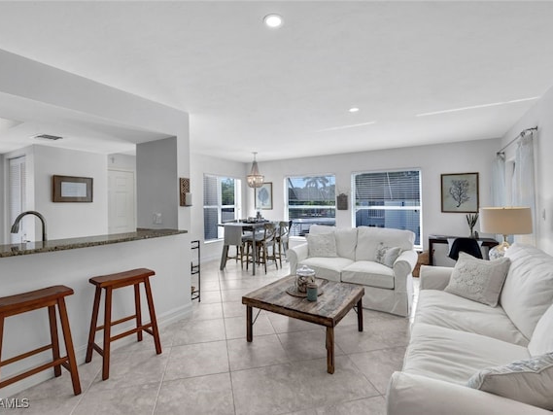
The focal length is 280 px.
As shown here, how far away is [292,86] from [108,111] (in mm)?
1686

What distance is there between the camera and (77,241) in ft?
7.60

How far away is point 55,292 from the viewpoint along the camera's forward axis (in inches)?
77.1

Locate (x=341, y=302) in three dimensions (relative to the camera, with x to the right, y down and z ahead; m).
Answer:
(0.57, 0.84, 2.47)

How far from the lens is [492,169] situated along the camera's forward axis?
474cm

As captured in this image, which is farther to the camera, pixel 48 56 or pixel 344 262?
pixel 344 262

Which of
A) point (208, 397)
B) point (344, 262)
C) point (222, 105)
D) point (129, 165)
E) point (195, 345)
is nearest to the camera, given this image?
point (208, 397)

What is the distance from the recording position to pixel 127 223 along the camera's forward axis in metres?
5.31

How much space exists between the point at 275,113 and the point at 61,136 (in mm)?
2548

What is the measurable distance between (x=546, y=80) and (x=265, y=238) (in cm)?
426

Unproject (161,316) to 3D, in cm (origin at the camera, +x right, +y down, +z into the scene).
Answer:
(-123, 117, 299)

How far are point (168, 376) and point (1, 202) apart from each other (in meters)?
4.58

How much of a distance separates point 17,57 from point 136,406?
256cm

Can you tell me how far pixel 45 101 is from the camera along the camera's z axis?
2.14m

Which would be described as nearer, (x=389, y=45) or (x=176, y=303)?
(x=389, y=45)

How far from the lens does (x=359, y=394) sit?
193cm

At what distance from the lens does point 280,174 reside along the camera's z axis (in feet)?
23.1

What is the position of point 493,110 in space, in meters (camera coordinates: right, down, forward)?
(2.56, -1.15, 3.36)

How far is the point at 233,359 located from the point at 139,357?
83 centimetres

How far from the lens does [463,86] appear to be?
266 centimetres

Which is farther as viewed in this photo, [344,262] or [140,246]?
[344,262]

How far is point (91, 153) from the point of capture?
441cm

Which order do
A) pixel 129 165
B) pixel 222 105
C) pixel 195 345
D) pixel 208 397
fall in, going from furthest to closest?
pixel 129 165 > pixel 222 105 > pixel 195 345 > pixel 208 397
